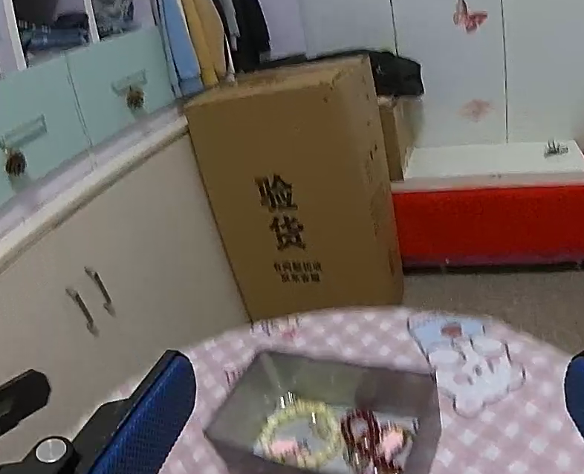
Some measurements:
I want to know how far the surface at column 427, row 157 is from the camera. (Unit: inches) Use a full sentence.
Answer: Looking through the camera, the surface at column 427, row 157 is about 62.5 inches away.
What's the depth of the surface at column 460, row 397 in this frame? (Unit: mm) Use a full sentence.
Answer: From the lens, the surface at column 460, row 397 is about 334 millimeters away.
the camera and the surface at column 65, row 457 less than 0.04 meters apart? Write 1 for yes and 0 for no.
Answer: 0
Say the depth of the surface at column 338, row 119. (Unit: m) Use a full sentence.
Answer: The surface at column 338, row 119 has a depth from the camera of 1.022 meters.
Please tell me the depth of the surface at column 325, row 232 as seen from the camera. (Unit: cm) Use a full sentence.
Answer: The surface at column 325, row 232 is at a depth of 120.5 centimeters.
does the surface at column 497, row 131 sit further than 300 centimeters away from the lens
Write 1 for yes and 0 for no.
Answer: 0
